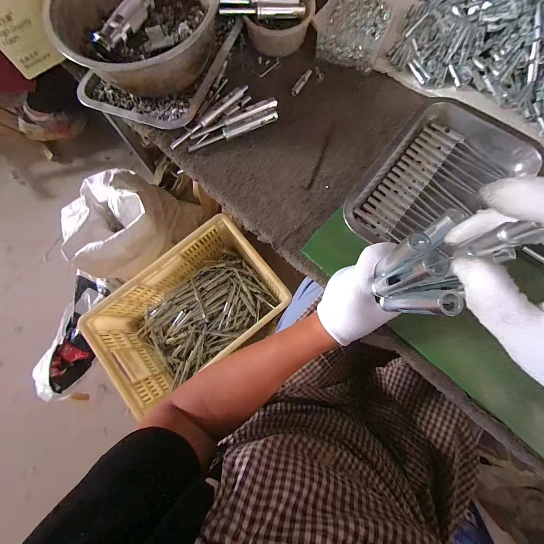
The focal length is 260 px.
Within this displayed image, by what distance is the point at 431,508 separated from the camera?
0.371m

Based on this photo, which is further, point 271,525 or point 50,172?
point 50,172

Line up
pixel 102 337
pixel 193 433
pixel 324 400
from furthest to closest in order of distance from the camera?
pixel 102 337, pixel 324 400, pixel 193 433

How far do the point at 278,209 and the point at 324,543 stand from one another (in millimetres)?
344

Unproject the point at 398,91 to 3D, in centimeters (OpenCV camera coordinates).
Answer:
(20.5, -29.3, 41.7)

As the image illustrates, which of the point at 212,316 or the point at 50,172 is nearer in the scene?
the point at 212,316

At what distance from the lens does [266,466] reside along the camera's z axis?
235mm

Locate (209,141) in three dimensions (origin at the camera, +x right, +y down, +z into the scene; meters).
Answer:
(-0.096, -0.200, 0.392)

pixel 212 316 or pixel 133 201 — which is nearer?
pixel 133 201

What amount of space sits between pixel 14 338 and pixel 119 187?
0.697 m

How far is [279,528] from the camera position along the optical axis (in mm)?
194

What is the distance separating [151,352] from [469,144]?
36.76 inches

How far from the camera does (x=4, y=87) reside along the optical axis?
832mm

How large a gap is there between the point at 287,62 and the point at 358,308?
42.3 centimetres

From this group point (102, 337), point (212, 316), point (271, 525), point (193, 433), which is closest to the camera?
point (271, 525)

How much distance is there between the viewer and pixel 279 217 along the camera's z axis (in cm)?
37.0

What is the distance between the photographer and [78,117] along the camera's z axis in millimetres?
1011

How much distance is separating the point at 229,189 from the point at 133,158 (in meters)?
0.889

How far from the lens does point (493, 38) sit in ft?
1.307

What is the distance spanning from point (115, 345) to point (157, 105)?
60.8 cm

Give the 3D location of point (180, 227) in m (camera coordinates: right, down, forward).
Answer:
(-0.315, -0.152, 0.880)

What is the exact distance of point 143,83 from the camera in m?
0.348

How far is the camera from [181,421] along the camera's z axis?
0.952 feet
